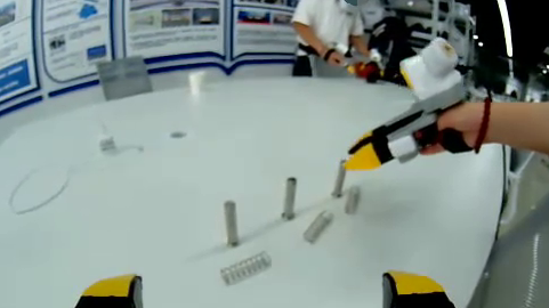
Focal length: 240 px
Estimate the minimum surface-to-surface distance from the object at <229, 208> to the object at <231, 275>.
2.8 cm
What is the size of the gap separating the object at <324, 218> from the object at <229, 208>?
7.6 cm
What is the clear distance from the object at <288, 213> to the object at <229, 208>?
6.9 cm
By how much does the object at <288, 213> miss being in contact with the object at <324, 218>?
2.9 cm
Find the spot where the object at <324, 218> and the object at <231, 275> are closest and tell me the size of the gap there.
4.9 cm
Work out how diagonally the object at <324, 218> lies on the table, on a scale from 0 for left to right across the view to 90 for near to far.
53 deg
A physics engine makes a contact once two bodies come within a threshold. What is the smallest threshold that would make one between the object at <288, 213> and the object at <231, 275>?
6.8 cm
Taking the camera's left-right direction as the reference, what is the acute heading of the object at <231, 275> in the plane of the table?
34 deg
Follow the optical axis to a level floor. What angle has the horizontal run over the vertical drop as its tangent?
63 deg
